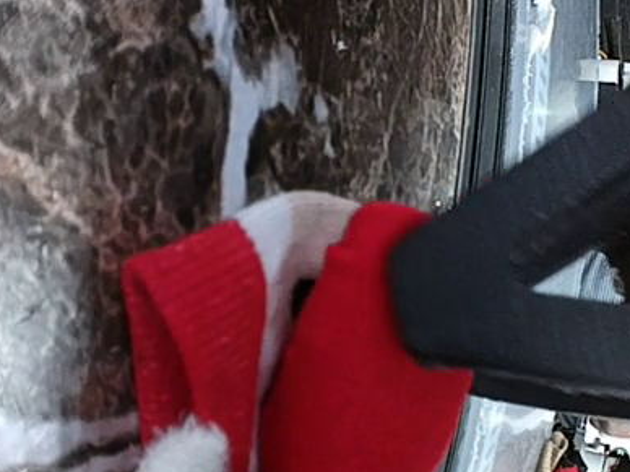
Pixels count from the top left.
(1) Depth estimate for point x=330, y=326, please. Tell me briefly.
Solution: That's 0.071 meters.
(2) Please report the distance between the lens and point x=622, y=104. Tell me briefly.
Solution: 0.065 meters.
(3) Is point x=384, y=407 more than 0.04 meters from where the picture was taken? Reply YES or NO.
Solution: YES.
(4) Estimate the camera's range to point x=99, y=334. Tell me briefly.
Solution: Around 0.060 meters.
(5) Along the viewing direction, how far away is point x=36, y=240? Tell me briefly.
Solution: Maybe 0.052 meters.
